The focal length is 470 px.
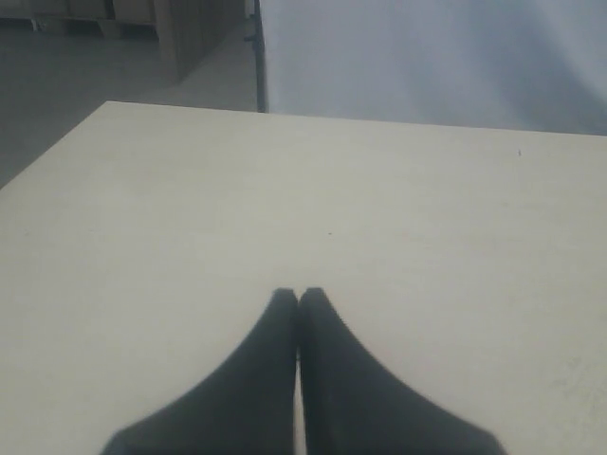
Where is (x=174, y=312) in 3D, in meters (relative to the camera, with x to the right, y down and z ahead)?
(-0.097, 0.080, 0.355)

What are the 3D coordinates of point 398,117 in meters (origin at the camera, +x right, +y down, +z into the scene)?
(0.190, -0.175, 0.914)

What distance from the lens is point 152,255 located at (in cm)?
40.9

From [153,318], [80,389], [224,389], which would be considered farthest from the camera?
[153,318]

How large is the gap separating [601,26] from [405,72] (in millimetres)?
320

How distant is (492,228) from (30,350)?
398 mm

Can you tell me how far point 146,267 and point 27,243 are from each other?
11.6 centimetres

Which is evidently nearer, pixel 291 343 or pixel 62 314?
pixel 291 343

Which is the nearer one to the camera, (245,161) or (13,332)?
(13,332)

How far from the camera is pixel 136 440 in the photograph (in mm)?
55

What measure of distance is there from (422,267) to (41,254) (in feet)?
1.08

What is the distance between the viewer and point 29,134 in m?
2.06

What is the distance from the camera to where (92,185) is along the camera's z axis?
1.642 feet

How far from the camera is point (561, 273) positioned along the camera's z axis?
0.40m

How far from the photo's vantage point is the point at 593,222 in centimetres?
46.0

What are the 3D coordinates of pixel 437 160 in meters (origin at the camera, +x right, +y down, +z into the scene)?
(0.163, -0.055, 0.562)

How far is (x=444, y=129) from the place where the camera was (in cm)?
63.5

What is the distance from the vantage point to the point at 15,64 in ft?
9.22

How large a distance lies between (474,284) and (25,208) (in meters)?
0.42

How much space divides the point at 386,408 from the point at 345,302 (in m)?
0.31

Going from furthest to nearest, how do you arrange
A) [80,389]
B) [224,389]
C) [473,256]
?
[473,256] → [80,389] → [224,389]

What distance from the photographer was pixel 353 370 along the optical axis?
79 millimetres
